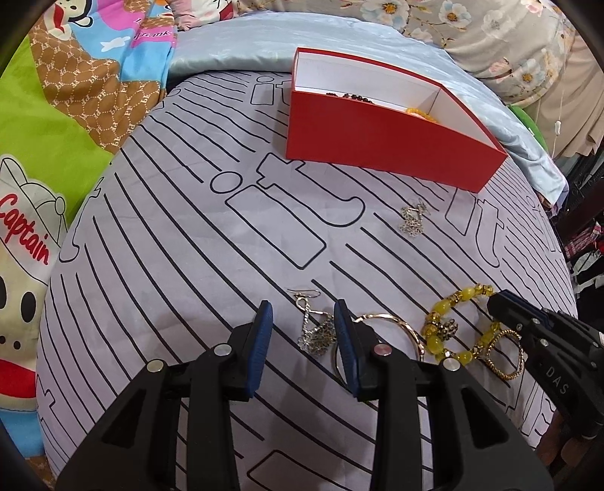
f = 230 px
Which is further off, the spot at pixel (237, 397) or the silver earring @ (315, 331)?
silver earring @ (315, 331)
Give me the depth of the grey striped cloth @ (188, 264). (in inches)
5.4
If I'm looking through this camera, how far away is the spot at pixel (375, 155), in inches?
7.3
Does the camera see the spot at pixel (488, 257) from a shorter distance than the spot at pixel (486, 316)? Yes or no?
no
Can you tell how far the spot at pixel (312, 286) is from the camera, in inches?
5.6
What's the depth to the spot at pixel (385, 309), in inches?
5.5
